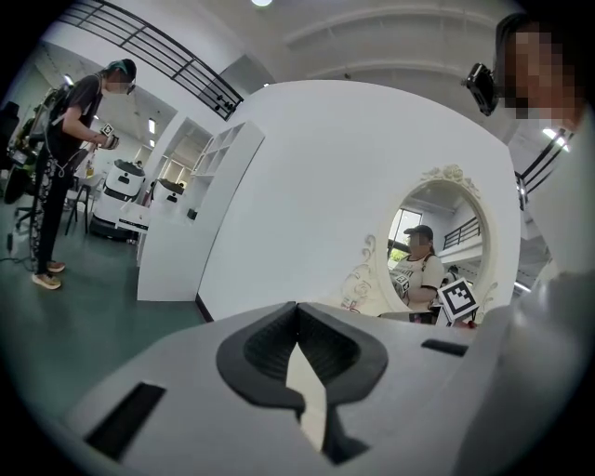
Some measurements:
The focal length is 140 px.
The z-distance from the camera to the point at (255, 273) is 90 centimeters.
In this image, the depth of the point at (214, 243) is roughly 124 centimeters.
When the point at (330, 200) and the point at (313, 337) are compared by distance to the camera, the closer is the point at (313, 337).
Along the camera's viewing axis, the point at (378, 141) is 67 centimeters out.
The camera sees the point at (300, 295) at a depth of 70 centimeters.
